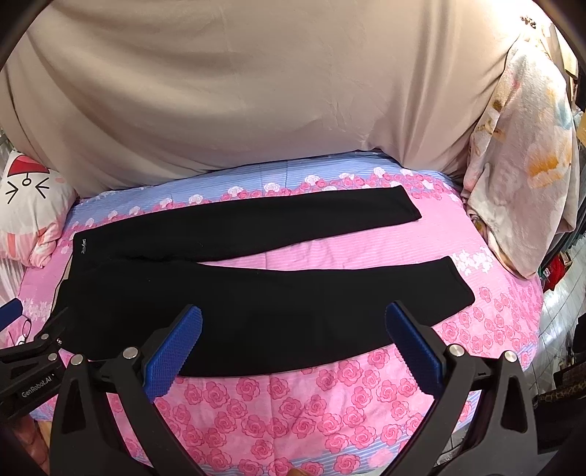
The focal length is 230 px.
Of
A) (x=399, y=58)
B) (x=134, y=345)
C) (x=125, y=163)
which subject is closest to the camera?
(x=134, y=345)

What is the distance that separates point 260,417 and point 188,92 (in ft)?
1.748

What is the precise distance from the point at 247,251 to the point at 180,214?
0.190m

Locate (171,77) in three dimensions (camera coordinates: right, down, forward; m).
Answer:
(-0.218, -0.291, 0.287)

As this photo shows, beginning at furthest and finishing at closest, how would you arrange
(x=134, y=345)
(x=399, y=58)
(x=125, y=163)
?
(x=125, y=163) > (x=399, y=58) > (x=134, y=345)

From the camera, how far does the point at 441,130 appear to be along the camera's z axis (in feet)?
1.458

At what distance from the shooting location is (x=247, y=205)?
46.9cm

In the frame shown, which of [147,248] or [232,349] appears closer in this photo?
[232,349]

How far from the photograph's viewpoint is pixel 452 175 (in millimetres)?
563

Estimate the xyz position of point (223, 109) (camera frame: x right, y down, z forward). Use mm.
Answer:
(-130, -243, 364)

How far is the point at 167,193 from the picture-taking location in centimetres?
53.5

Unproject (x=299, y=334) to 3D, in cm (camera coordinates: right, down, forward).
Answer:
(1.0, 13.7, 30.0)

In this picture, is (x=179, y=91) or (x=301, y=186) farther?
(x=301, y=186)

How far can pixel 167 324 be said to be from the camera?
30.2 centimetres

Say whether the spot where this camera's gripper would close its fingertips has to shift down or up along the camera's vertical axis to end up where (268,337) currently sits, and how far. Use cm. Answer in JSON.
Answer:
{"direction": "down", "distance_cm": 10.5}

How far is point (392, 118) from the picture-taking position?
1.466 ft

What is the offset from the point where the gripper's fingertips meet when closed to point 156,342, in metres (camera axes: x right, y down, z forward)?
(-0.055, 0.005, -0.058)

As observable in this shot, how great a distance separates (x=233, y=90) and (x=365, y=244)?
38.1cm

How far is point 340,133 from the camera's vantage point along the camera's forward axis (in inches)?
18.60

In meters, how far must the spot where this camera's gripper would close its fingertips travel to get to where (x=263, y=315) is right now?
0.210

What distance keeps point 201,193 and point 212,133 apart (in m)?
0.170

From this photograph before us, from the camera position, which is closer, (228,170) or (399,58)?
(399,58)

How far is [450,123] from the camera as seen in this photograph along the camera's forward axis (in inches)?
16.60

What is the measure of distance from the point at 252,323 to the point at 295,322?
62 mm

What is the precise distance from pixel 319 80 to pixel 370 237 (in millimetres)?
321

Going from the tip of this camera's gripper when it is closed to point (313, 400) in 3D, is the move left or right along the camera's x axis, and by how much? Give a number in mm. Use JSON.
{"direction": "right", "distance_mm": 28}

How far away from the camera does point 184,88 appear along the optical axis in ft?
1.024
